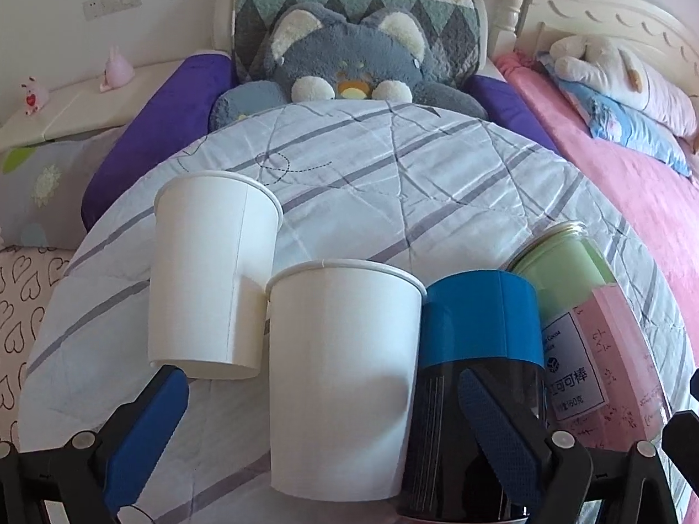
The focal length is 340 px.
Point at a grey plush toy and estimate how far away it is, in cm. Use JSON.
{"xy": [320, 56], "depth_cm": 65.2}
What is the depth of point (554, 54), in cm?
68.8
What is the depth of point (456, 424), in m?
0.111
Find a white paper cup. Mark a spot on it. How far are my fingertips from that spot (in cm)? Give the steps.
Where the fingertips would meet: at (319, 360), depth: about 13.1 cm
White paper cup: at (345, 320), depth: about 12.0 cm
Forward = object depth - fingertip depth = 12.0 - 13.1 = -1.1 cm
Right of the fingertips: about 0.9 cm
Down from the fingertips: about -1.7 cm
Total distance = sqrt(forward^2 + right^2 + down^2) = sqrt((-1.1)^2 + 0.9^2 + (-1.7)^2) = 2.2 cm
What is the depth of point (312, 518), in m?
0.127
